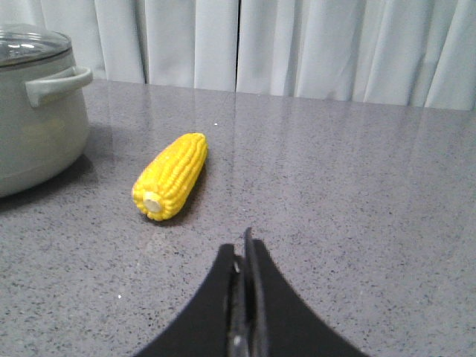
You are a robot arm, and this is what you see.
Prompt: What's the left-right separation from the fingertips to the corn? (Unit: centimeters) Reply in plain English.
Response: The left/right displacement of the corn relative to the tool tip is 7.3 centimetres left.

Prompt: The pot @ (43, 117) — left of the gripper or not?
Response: Yes

